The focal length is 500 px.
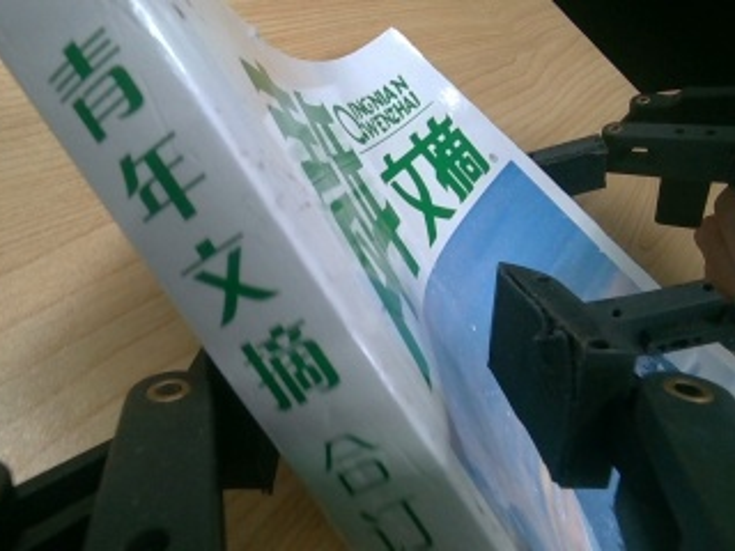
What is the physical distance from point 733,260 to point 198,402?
21.4 cm

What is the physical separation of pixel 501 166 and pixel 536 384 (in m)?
0.139

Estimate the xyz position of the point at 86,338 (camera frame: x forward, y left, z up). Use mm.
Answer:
(113, 66, -15)

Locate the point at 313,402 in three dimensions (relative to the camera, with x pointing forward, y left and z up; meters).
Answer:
(0.062, 0.007, -0.016)

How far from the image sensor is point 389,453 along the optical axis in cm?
6.2

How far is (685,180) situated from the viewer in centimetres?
20.4

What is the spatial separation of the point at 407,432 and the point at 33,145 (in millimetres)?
129

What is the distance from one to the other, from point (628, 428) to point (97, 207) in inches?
5.12

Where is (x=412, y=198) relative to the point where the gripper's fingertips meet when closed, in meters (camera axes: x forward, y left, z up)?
(0.063, -0.011, 0.033)

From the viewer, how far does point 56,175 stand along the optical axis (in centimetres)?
12.8

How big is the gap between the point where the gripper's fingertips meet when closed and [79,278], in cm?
7.6

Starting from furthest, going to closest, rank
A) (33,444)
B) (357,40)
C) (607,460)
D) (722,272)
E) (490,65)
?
(490,65)
(357,40)
(722,272)
(33,444)
(607,460)

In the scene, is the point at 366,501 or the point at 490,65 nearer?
the point at 366,501

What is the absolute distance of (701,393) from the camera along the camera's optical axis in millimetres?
67

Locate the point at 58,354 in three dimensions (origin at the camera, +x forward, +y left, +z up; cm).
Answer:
(10.9, 7.0, -1.8)

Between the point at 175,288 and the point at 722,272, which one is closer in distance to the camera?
the point at 175,288

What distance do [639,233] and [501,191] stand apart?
0.130 m

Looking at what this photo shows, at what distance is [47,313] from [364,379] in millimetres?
90

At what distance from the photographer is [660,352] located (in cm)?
15.7

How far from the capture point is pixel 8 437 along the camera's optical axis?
0.097m

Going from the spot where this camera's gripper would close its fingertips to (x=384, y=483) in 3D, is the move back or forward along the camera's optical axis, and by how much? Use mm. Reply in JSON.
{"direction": "back", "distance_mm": 50}

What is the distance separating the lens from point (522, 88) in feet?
0.991

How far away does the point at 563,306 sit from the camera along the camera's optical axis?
0.082 metres

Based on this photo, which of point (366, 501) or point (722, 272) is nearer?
point (366, 501)

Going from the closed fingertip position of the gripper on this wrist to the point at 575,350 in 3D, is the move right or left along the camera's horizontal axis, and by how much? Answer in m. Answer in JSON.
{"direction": "right", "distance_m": 0.025}

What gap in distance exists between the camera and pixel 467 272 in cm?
17.5

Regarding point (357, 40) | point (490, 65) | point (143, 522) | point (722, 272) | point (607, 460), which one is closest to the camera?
point (143, 522)
